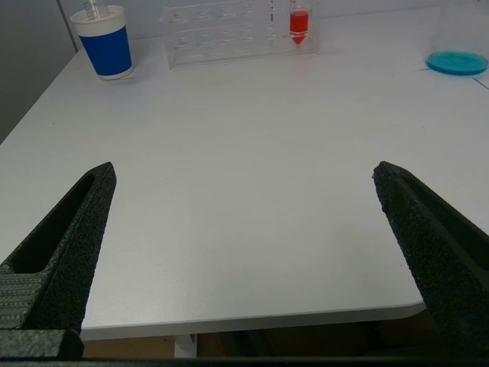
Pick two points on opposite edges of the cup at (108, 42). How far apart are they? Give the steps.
Actual span ≈ 6.5 cm
Opposite edges: (84, 47), (127, 39)
Span in the image = sqrt((127 - 84)^2 + (47 - 39)^2) = 44 px
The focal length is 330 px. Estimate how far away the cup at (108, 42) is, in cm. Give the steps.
Depth = focal length * actual span / span in the image = 330 * 6.5 / 44 = 48.8 cm
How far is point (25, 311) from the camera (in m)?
0.065
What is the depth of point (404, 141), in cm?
33.5
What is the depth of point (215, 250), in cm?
26.4
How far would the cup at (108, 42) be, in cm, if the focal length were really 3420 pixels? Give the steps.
Depth = focal length * actual span / span in the image = 3420 * 6.5 / 44 = 505.2 cm
